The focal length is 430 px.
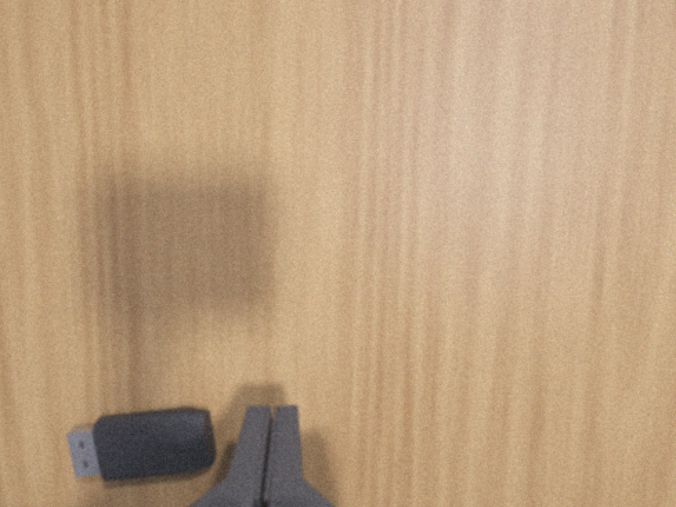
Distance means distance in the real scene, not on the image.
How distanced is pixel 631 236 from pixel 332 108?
0.302ft

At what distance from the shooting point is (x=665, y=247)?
123 mm

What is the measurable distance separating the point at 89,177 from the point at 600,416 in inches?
6.57

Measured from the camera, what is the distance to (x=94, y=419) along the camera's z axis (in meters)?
0.137

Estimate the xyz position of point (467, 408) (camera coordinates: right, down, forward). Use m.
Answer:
(0.039, 0.047, 0.132)

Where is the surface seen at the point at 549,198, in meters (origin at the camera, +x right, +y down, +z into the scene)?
(0.060, -0.016, 0.123)

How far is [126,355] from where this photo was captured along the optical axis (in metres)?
0.134

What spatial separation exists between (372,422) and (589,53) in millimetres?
122

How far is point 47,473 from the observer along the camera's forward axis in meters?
0.140

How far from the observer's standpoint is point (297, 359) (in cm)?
13.2

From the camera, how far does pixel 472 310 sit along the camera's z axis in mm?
128

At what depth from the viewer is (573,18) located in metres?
0.116

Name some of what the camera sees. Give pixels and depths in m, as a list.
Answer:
- plug [144,444]: 0.129 m

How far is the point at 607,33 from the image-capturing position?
4.58 inches

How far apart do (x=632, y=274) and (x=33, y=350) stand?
18.0 centimetres
